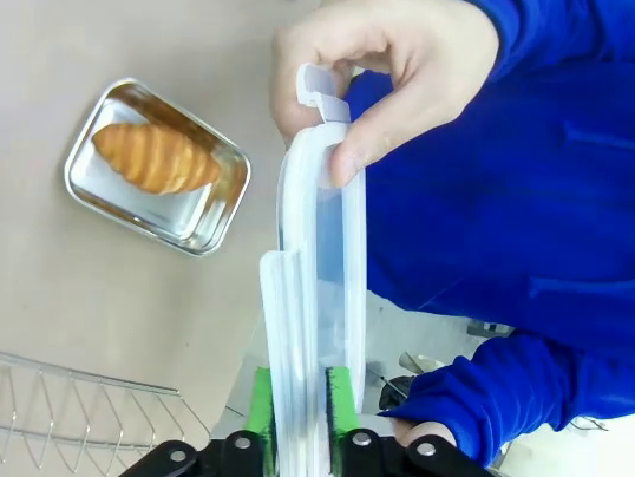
Question: In this gripper camera view, is the croissant narrow enough to fit between fingers that open to 0.03 metres?
Answer: no

Question: How should the container at pixel x=189, y=222 be displaced, using the camera's left/right, up/down and forward/back directions, so that it sits where the croissant at pixel x=155, y=157 is? Answer in m. A rough figure will do.
Answer: 0.02 metres left, 0.06 metres up and 0.08 metres back

